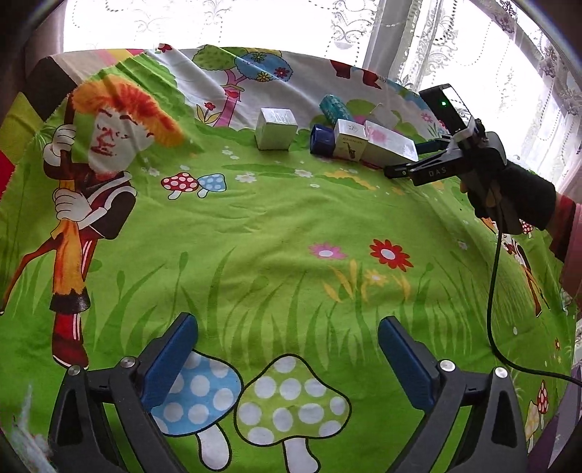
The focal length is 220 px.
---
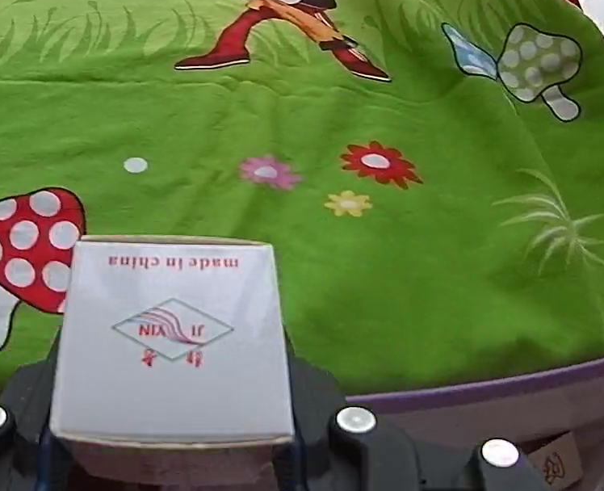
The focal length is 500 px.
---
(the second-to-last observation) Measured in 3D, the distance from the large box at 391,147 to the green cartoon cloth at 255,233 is 9.5 inches.
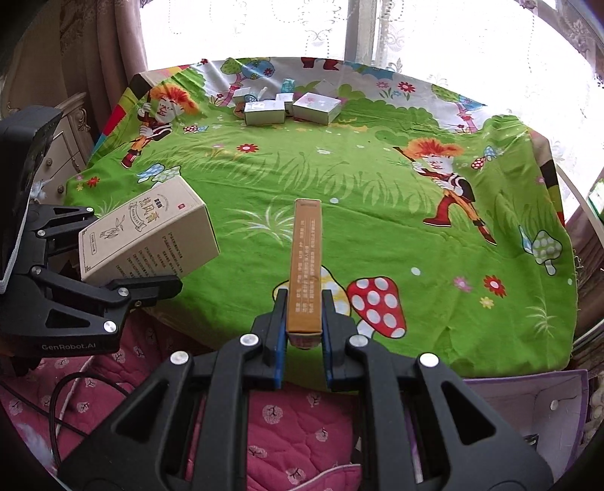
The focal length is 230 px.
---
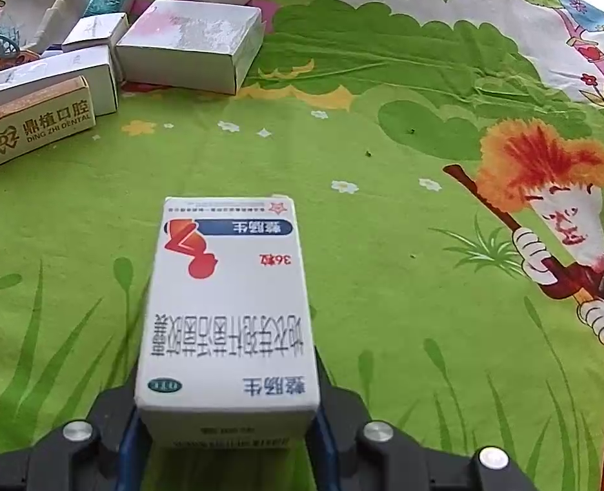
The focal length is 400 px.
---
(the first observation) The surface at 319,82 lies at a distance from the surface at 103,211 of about 14.5 inches.
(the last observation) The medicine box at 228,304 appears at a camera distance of 3.7 inches.
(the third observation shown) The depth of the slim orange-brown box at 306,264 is 4.3 inches.
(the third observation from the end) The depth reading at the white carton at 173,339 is 3.2 inches.
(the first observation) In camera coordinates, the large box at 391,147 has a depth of 10.5 inches.
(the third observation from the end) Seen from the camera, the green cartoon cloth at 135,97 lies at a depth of 8.8 inches.
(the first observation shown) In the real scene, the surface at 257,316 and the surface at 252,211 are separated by 3.6 inches, point to point.
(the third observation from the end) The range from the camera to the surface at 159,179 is 7.6 inches.
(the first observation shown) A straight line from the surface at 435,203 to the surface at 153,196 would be 13.3 inches long.
